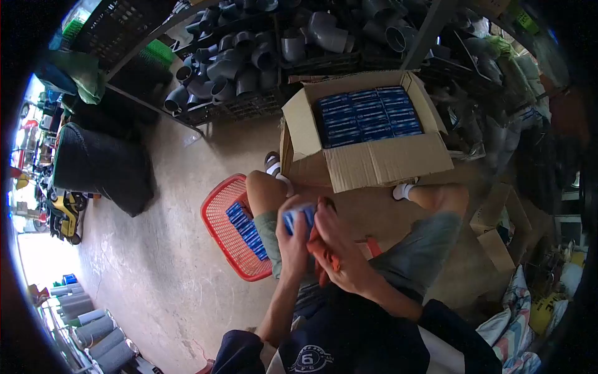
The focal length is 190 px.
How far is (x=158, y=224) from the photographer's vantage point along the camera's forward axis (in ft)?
3.750

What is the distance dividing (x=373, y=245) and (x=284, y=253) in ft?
1.909

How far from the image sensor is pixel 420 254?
431 millimetres

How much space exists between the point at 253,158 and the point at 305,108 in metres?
0.649

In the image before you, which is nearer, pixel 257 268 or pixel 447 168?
pixel 447 168

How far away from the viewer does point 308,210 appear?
0.324 metres

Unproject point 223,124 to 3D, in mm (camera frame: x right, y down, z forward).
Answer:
(-513, -426, 1105)

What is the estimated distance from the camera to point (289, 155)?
26.49 inches

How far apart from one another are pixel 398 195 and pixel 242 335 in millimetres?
869

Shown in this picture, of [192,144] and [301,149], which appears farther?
[192,144]

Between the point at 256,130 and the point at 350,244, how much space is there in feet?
3.198

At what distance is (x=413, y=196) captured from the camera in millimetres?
716

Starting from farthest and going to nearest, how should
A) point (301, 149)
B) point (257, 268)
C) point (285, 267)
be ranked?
point (257, 268) > point (301, 149) > point (285, 267)

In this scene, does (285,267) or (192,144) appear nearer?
(285,267)

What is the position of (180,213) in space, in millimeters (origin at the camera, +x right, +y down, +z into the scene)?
(-826, 151, 1098)

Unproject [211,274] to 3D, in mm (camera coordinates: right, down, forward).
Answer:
(-581, 533, 1034)

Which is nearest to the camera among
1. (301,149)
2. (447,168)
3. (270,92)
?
(447,168)

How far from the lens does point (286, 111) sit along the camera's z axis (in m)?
0.572

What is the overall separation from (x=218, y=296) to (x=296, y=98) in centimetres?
119.4

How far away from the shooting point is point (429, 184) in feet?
2.103

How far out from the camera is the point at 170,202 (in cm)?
112.0

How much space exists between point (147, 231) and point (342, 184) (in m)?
1.609

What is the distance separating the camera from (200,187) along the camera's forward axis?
1.077m
